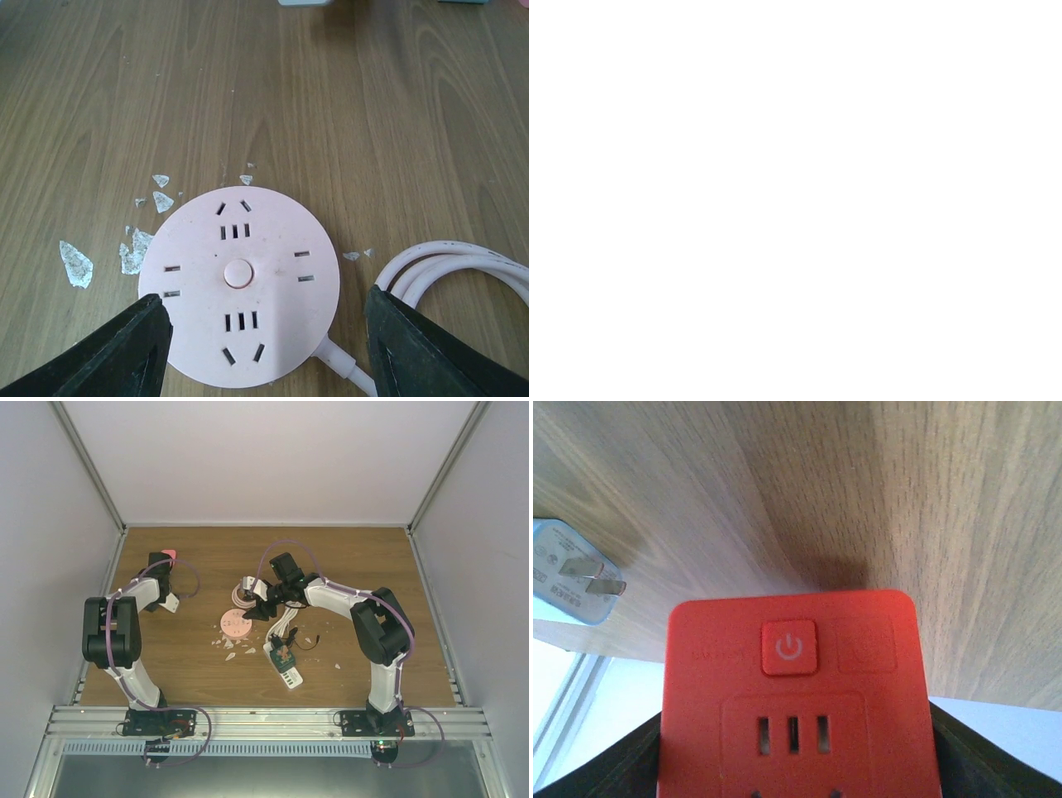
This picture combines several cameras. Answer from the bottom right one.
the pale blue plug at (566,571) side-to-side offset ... Left: 8cm
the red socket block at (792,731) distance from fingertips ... 2cm
